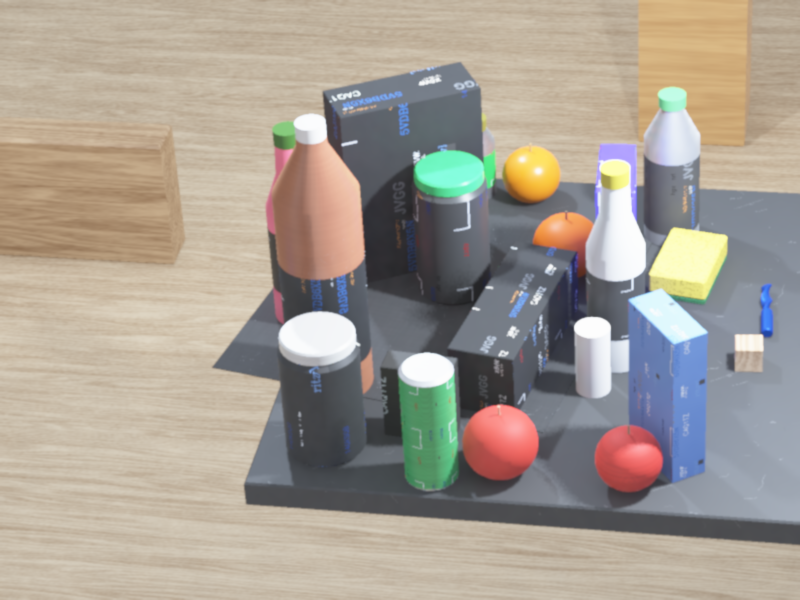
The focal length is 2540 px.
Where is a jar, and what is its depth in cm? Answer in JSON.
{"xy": [451, 227], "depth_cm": 270.3}
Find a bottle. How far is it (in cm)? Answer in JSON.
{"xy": [671, 169], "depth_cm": 278.2}
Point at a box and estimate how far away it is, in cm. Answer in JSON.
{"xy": [515, 326], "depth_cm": 259.7}
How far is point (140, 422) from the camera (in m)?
3.811
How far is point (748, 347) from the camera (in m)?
2.626
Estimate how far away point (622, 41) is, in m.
4.711
